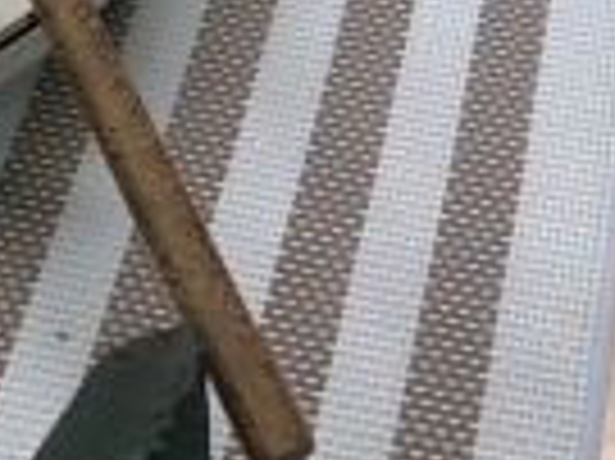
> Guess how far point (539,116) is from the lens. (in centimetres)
The depth is 16.3 centimeters.
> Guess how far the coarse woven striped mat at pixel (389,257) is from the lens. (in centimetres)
The depth is 15.1 centimeters.
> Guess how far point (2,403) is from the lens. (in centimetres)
The depth is 14.1 centimeters.
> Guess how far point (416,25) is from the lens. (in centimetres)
The depth is 17.1 centimeters.
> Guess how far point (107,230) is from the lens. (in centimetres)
The depth is 15.3 centimeters.
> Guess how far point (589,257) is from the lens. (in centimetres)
The depth is 15.0 centimeters.
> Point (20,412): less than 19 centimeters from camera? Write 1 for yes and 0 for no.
1
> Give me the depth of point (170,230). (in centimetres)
Its depth is about 9.6 centimeters.
